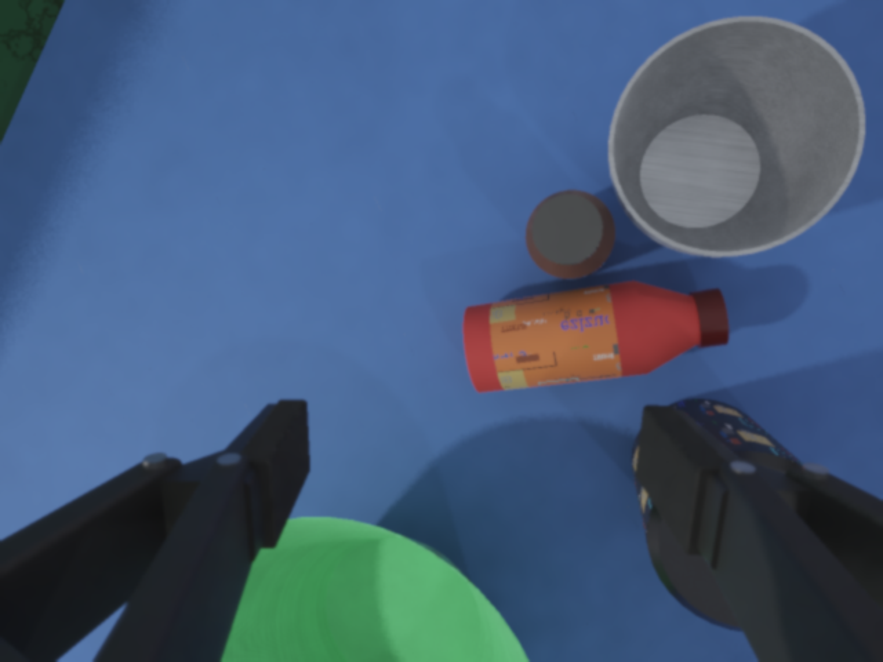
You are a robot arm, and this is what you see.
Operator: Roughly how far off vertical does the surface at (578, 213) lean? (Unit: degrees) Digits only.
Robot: 90
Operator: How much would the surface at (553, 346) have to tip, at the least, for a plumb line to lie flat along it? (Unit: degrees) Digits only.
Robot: 85
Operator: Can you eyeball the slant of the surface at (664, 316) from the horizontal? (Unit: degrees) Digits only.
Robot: 30
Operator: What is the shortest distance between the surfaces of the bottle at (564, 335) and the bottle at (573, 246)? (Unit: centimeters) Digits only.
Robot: 0.6
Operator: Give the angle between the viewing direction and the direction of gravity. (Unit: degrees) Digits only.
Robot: 16
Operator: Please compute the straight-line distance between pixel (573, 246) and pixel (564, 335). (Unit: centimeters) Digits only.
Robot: 5.8
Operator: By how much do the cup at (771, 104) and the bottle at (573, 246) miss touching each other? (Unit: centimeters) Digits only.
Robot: 0.6
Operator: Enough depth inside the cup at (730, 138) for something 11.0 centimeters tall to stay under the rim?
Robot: No.
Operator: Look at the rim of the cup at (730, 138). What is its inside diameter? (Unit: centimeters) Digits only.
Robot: 9.4
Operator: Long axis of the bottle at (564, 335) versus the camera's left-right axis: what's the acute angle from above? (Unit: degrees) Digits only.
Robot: 9
